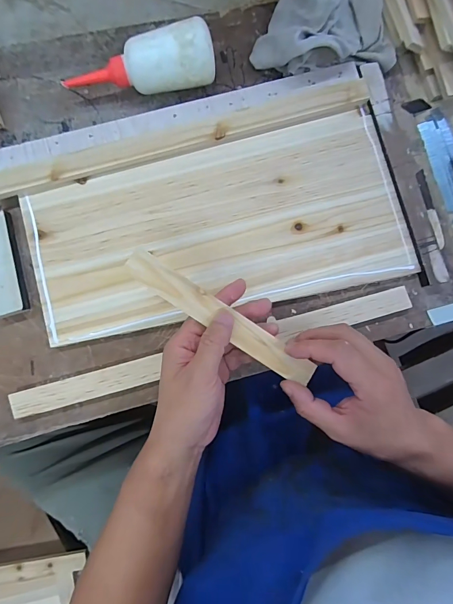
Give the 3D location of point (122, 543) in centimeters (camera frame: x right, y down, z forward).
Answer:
(-9.0, 21.1, 29.9)

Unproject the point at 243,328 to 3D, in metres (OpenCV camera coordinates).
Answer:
(0.016, 0.024, 0.317)

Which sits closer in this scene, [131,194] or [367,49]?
[131,194]

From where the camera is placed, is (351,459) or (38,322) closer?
(38,322)

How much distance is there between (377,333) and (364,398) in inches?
5.69

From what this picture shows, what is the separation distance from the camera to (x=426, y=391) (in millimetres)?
1018

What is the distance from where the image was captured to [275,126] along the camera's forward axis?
0.411 meters

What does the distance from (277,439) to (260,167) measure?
333 millimetres

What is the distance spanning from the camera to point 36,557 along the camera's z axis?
23.55 inches

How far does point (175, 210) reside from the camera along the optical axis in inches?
15.52

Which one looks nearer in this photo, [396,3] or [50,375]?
[50,375]

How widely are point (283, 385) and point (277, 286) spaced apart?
4.71 inches

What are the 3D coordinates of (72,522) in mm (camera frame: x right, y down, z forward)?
(-215, 307, 478)

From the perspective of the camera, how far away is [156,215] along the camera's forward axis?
39.2 cm

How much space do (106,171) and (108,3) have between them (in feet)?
0.773

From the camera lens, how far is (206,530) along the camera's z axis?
42.9 cm

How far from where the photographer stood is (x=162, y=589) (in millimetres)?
324

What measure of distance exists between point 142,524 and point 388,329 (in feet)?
1.076

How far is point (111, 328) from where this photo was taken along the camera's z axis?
0.378 m

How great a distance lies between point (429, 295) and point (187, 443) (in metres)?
0.328

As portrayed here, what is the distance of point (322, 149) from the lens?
16.38 inches
